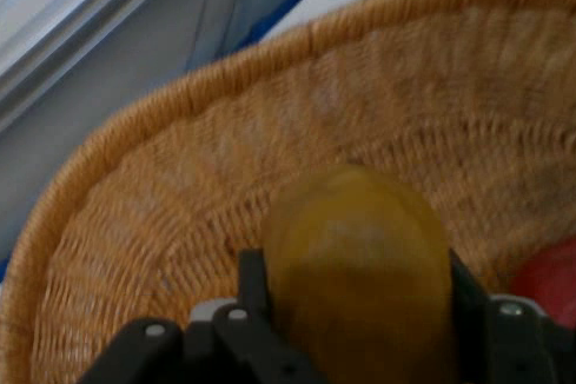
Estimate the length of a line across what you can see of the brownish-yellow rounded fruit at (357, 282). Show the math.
Real size ≈ 3.8 cm
Endpoints: (270, 289), (450, 275)
Size in the image = √((450 - 270)² + (289 - 275)²) = 181 px
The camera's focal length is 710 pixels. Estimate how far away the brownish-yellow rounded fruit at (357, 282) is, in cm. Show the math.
Depth = focal length × real size / size in the image = 710 × 3.8 / 181 = 14.9 cm
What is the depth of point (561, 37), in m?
0.358
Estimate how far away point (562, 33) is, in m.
0.356
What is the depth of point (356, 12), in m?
0.354
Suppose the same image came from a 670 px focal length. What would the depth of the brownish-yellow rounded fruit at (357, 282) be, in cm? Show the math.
Depth = focal length × real size / size in the image = 670 × 3.8 / 181 = 14.1 cm
